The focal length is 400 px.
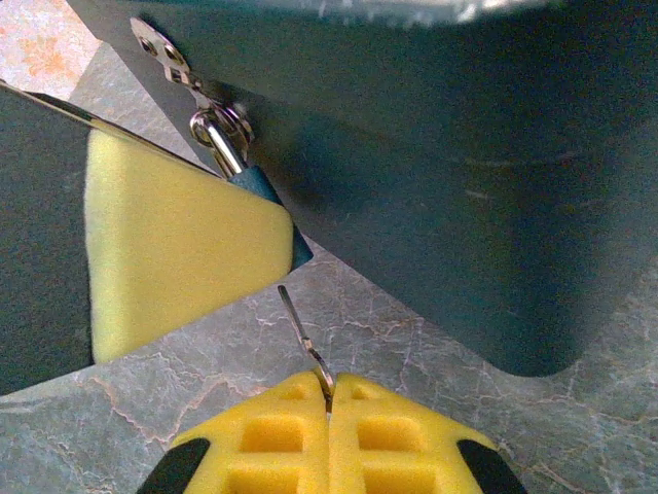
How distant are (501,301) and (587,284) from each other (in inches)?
0.52

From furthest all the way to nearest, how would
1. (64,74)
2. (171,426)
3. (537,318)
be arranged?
(64,74)
(171,426)
(537,318)

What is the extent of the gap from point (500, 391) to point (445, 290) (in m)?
0.06

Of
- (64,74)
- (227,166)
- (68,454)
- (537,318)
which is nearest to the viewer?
(537,318)

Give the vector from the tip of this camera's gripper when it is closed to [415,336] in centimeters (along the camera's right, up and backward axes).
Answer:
(2.8, 0.3, -4.6)

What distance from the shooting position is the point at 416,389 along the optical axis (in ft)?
0.43

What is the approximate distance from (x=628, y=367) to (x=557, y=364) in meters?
0.04

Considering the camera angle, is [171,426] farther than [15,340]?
Yes

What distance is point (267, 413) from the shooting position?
2.88 inches

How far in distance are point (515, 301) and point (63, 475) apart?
27.6 centimetres

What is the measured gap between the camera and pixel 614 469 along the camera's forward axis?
0.10 metres

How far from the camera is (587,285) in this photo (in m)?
0.06

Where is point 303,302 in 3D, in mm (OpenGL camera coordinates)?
(-13, -25, -173)

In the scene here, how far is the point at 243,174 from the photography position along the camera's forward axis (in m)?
0.09

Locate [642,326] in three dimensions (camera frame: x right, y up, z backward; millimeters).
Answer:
(81, -22, -104)

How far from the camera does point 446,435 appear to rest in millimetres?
65

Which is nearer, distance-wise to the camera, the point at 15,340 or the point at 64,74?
the point at 15,340

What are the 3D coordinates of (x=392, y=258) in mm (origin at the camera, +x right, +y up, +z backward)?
(13, -3, -86)

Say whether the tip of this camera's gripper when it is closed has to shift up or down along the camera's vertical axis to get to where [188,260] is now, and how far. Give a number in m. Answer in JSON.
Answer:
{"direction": "up", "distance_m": 0.032}

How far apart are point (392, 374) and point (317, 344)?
3.5 cm

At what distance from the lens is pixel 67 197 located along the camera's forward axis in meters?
0.06

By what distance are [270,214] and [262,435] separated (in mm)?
42

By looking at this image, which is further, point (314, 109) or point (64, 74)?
point (64, 74)

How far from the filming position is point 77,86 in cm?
51.5

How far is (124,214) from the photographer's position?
6.0 centimetres

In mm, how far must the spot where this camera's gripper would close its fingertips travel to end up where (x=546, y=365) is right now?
46

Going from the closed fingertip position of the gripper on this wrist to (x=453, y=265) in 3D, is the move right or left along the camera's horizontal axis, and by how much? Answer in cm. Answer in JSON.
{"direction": "right", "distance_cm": 2.0}
